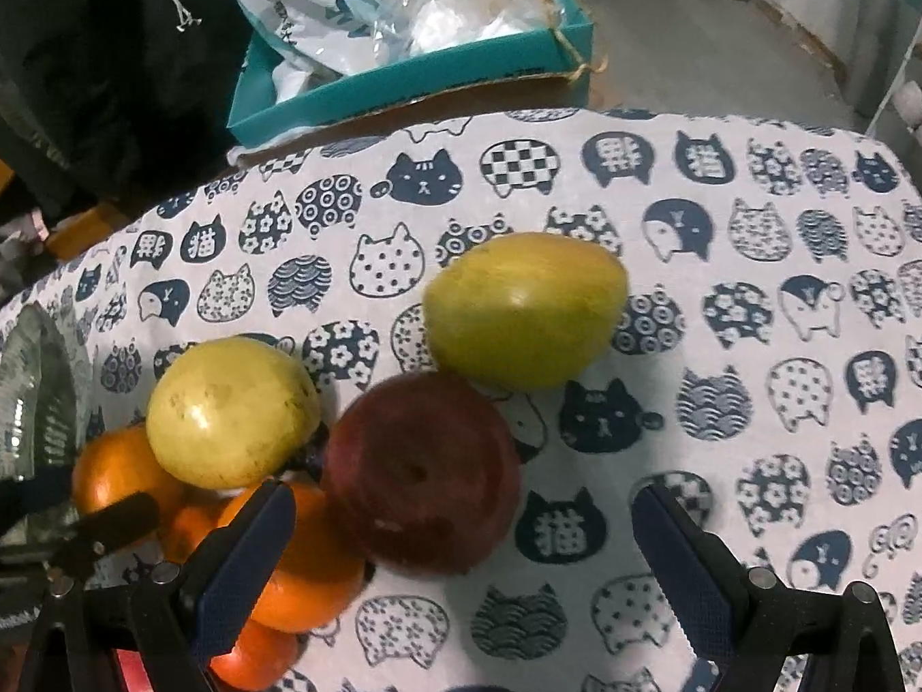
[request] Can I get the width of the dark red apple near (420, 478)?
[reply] 6.3 cm
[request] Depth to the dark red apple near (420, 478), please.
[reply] 12.7 cm
